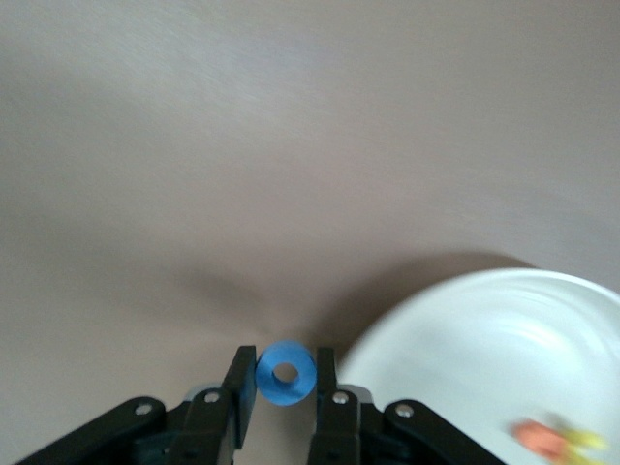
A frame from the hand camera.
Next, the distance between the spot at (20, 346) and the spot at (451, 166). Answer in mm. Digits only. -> 254
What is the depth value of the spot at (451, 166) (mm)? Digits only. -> 200
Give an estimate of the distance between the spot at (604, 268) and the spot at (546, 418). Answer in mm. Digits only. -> 93
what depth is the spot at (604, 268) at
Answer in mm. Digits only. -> 211
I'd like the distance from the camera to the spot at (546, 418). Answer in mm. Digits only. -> 216
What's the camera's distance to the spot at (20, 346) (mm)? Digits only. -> 203
